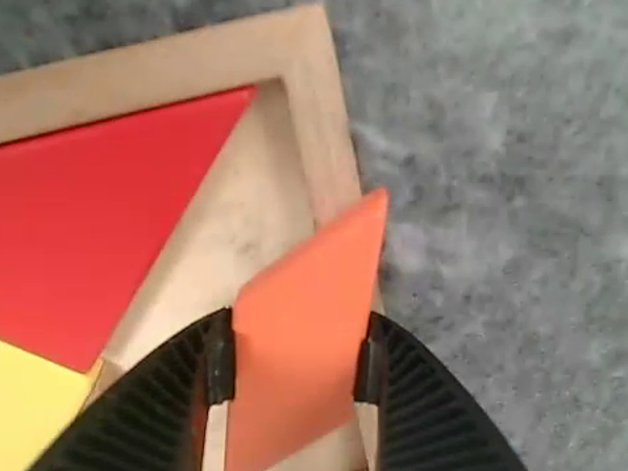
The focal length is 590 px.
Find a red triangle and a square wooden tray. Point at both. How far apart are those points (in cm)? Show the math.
Red triangle: at (28, 241), depth ~ 11.3 cm
Square wooden tray: at (283, 175), depth ~ 12.3 cm
Difference in the image plane ~ 5.0 cm
Depth difference = 12.3 - 11.3 = 1.0 cm
Straight-line distance = sqrt(difference in the image plane**2 + depth difference**2) = sqrt(5.0**2 + 1.0**2) = 5.1 cm
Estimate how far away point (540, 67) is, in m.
0.117
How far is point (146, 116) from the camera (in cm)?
10.6
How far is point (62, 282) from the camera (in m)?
0.117
